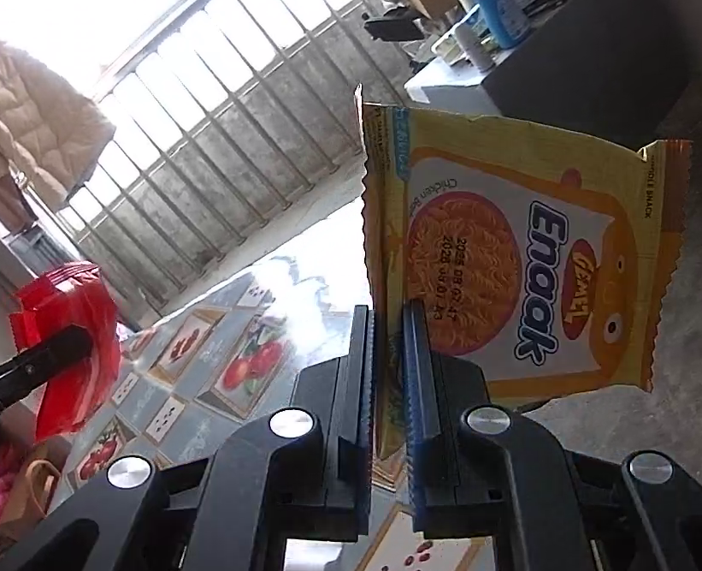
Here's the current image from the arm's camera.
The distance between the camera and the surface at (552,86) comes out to 95.4 cm.
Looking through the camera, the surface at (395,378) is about 11.4 cm away.
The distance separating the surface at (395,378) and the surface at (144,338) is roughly 83.7 cm.
